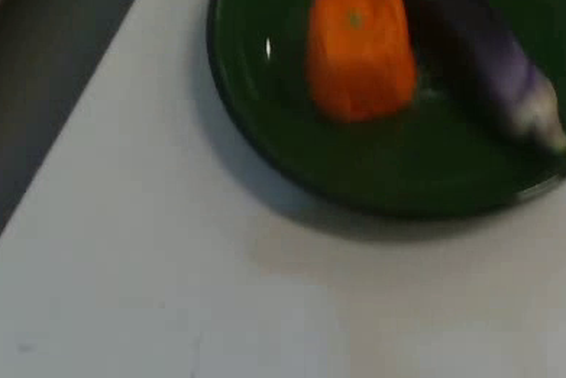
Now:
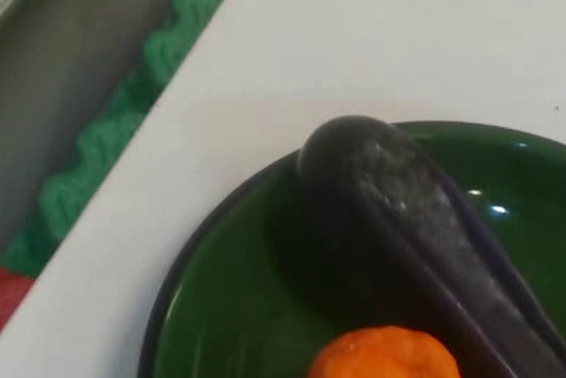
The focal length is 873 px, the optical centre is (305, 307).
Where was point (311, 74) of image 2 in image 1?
out of view
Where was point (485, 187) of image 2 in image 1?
out of view
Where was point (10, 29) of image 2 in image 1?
out of view
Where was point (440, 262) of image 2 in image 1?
out of view
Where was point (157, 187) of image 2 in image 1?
out of view
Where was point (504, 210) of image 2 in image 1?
out of view
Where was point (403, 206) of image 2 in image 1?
out of view
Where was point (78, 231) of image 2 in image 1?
out of view
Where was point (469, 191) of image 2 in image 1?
out of view
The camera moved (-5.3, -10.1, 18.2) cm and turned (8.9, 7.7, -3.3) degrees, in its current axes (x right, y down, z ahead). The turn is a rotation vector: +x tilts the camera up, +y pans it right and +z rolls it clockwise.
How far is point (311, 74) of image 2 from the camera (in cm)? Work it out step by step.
Same point in image 1: out of view, so can't triangulate
Estimated depth ≈ 38.8 cm
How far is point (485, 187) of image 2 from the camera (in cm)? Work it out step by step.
Same point in image 1: out of view, so can't triangulate
Estimated depth ≈ 34.6 cm
